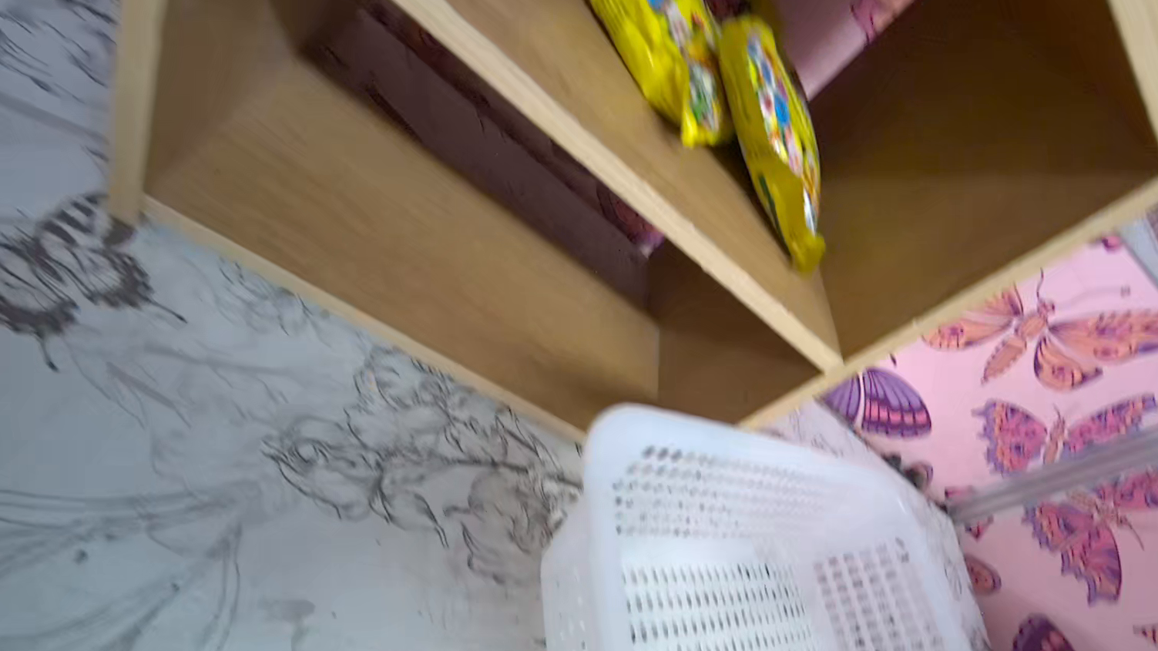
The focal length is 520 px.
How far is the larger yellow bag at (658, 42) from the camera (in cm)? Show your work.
True span ~ 4.8 cm
Edge pixels: (624, 61), (710, 15)
Apparent span = sqrt((710 - 624)**2 + (61 - 15)**2) = 98 px
Distance from the camera = focal length * true span / apparent span = 520 * 4.8 / 98 = 25.5 cm
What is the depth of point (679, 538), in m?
0.353
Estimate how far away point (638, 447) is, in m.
0.254
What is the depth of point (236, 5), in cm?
22.1
